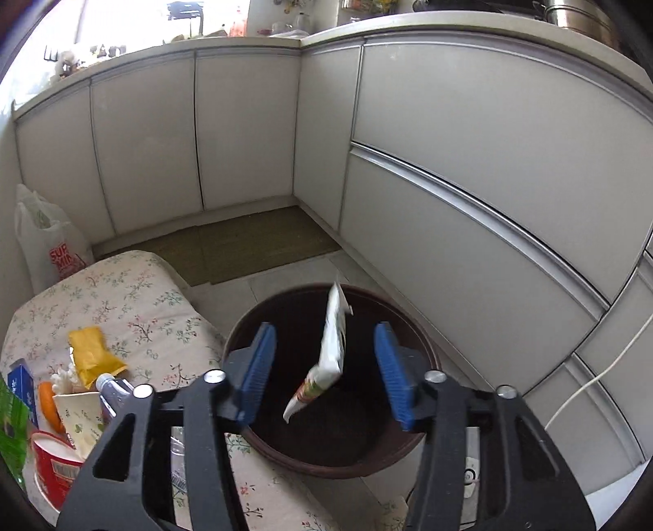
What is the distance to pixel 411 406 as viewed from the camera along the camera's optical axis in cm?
6.6

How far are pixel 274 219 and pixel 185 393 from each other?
1054 mm

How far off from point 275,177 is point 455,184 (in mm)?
792

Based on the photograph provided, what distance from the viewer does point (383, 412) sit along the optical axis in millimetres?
391

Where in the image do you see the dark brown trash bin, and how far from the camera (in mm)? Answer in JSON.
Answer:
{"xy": [392, 454], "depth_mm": 186}

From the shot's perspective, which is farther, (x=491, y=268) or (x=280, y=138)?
(x=280, y=138)

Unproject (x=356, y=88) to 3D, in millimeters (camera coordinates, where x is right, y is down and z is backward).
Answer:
(79, -489, -565)

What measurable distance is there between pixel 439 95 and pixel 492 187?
21.0 cm

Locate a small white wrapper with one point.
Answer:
(333, 347)

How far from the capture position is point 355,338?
1.313 feet

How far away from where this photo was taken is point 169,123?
2.127ft

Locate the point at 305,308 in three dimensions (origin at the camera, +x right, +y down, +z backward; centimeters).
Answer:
(-3.2, 6.0, -36.5)

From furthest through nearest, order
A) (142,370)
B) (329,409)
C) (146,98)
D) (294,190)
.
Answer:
(294,190)
(146,98)
(329,409)
(142,370)

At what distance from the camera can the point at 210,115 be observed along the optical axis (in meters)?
0.72

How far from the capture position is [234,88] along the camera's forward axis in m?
0.69

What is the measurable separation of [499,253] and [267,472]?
0.47 metres

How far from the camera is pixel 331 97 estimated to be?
26.23 inches

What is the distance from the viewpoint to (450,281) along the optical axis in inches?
19.50

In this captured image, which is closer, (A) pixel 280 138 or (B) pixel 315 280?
(B) pixel 315 280
